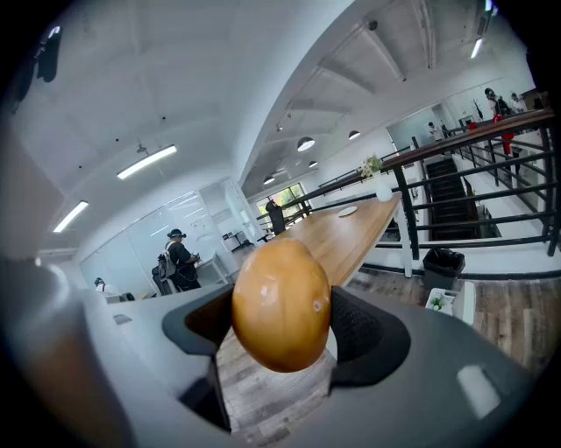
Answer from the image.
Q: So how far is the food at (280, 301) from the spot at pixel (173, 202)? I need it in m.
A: 4.055 m
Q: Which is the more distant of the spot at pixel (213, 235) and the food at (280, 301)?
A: the spot at pixel (213, 235)
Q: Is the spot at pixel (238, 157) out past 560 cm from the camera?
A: no
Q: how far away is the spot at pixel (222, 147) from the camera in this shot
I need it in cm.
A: 341.3 cm
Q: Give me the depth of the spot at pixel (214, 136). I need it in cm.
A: 286.0 cm
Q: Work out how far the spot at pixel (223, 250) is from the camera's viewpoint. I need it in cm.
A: 333.7 cm
